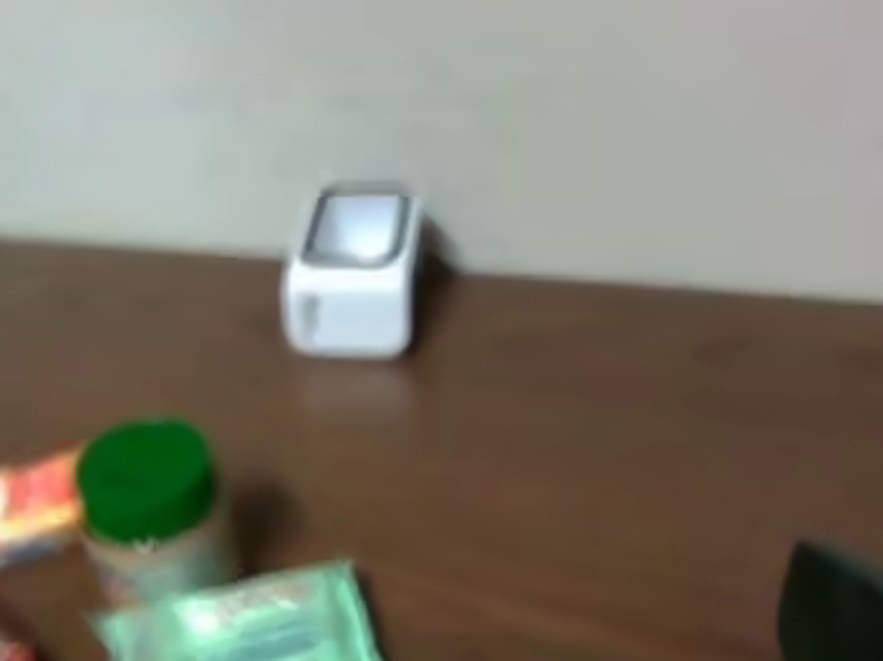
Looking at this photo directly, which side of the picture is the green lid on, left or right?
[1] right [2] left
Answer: 2
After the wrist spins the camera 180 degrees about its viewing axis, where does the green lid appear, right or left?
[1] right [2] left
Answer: 1
